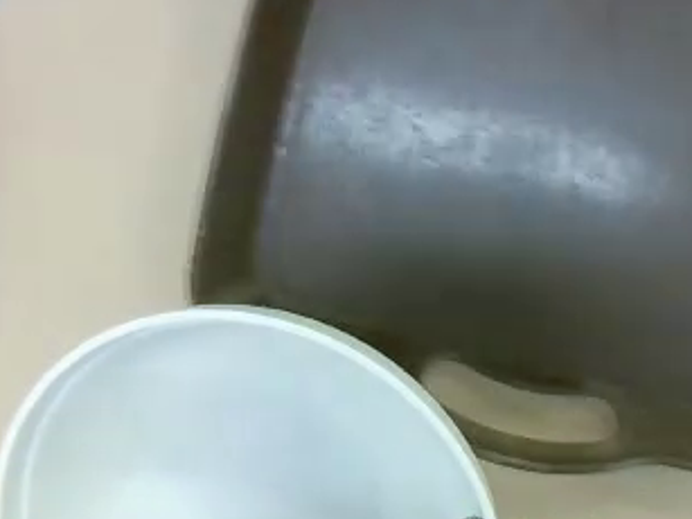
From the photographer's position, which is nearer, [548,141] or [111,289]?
[548,141]

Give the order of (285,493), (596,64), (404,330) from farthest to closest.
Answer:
(404,330)
(596,64)
(285,493)

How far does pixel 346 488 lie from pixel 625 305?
18.2cm

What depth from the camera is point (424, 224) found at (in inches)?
13.02

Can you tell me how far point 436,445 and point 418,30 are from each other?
7.92 inches

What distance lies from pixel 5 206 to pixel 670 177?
29.8 centimetres

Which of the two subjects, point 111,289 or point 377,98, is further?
point 111,289

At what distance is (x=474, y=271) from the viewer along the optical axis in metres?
0.329

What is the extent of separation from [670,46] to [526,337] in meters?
0.133

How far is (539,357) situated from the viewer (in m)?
0.329

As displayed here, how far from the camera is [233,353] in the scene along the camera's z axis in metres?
0.181

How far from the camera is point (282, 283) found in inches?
13.62

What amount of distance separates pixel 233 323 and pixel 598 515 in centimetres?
22.9

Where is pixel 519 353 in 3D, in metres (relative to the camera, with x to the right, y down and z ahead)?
(0.071, 0.038, 0.330)

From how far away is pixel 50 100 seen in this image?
35.9cm

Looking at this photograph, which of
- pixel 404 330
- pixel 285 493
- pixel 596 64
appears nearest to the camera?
pixel 285 493

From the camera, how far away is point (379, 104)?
1.076 feet

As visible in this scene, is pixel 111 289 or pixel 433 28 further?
pixel 111 289

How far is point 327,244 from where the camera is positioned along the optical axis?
340mm

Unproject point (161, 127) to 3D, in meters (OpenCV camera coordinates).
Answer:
(-0.081, -0.058, 0.349)

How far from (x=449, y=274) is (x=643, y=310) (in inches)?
3.20

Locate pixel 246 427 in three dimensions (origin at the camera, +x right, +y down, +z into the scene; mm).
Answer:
(-23, 38, 185)

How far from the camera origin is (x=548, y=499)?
337mm
